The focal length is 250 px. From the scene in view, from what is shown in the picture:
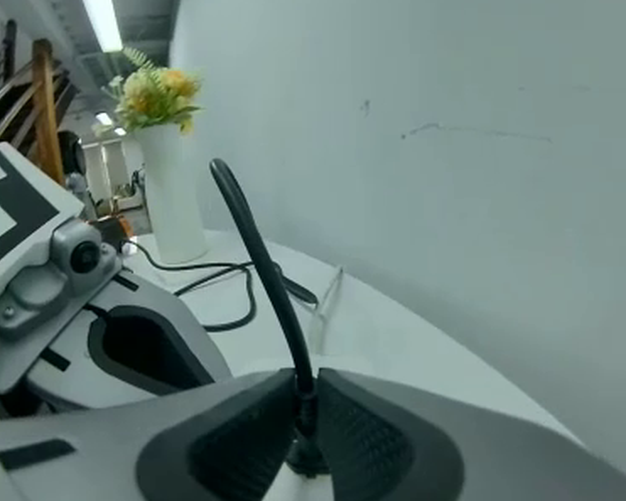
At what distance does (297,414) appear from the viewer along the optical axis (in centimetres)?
10.3

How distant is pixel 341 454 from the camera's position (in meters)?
0.082

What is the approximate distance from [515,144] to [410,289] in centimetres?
18.1

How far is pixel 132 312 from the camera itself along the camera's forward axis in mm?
124

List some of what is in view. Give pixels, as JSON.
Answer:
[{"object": "cord", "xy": [262, 270]}]

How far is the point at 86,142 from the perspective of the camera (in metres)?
3.186

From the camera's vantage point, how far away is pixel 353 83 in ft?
0.925

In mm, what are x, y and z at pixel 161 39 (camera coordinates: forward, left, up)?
(2153, 1743, 2448)

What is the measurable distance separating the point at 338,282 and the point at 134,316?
25.6 centimetres

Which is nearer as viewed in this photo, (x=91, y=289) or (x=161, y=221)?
(x=91, y=289)

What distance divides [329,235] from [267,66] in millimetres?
381

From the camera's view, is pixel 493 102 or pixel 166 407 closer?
pixel 166 407

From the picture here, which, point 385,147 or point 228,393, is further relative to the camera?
point 385,147

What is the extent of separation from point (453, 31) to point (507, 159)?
0.123m

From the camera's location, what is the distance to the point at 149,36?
205.1 centimetres

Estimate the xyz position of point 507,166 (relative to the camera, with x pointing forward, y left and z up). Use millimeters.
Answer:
(167, -152, 65)

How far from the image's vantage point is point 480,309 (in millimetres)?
211

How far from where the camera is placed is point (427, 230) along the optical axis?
0.247 metres
